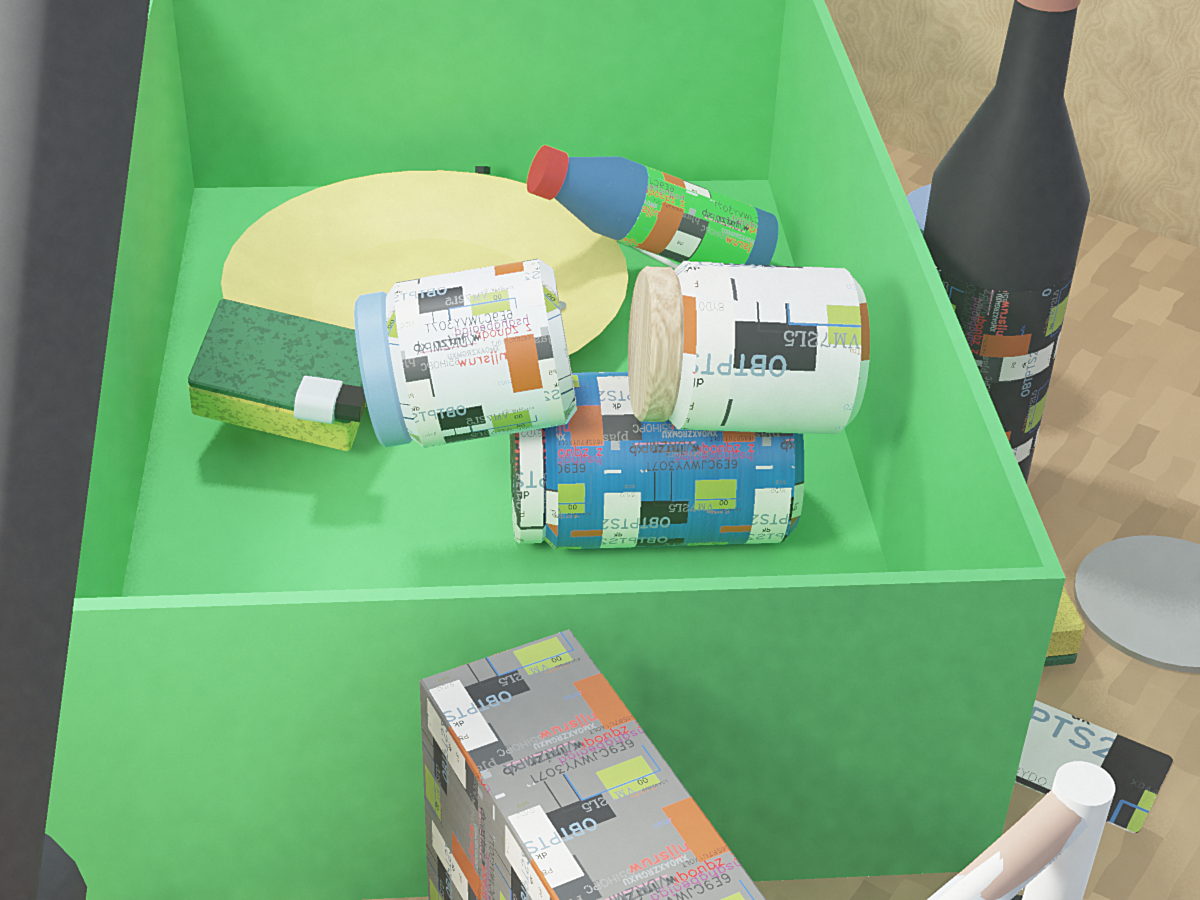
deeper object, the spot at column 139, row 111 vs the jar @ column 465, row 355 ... The spot at column 139, row 111.
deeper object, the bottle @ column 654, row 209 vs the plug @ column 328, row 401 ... The bottle.
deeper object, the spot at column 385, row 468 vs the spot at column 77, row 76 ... The spot at column 385, row 468.
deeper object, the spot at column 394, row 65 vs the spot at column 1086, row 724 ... The spot at column 394, row 65.
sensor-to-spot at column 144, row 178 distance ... 102 cm.
